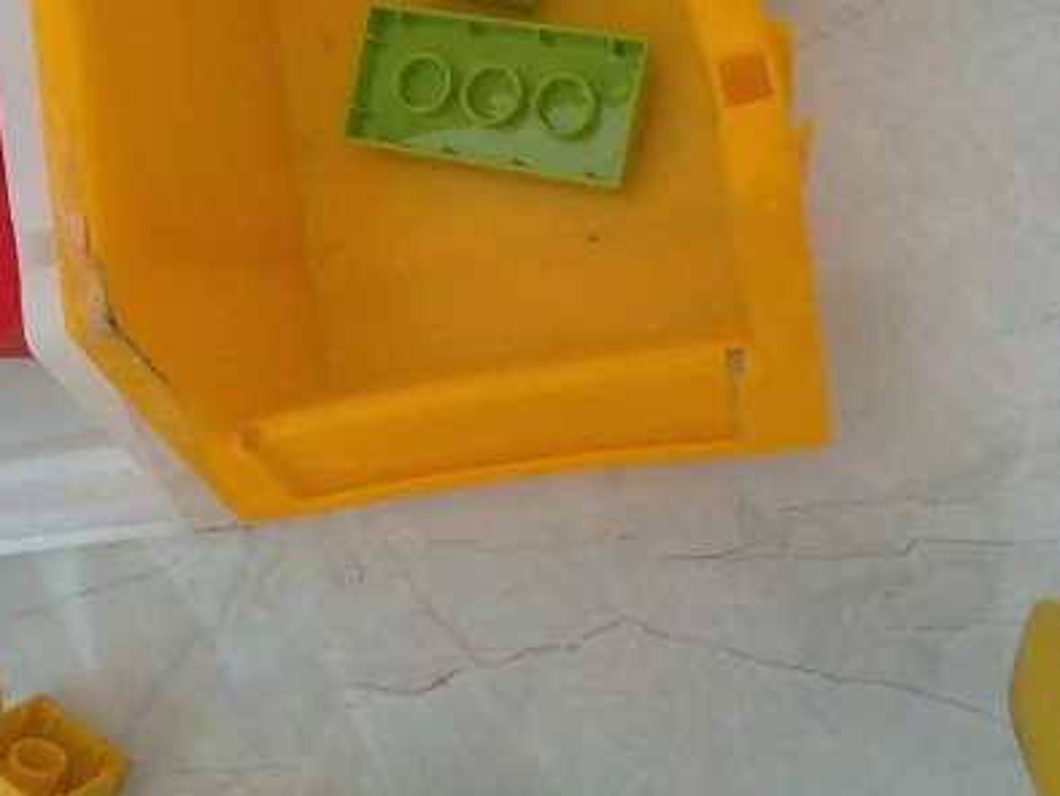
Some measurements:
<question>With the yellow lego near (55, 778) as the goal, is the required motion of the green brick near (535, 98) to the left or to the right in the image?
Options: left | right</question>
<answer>left</answer>
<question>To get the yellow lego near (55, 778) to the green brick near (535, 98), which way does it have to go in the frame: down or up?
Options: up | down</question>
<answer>up</answer>
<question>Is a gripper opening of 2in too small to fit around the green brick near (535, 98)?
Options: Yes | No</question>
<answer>No</answer>
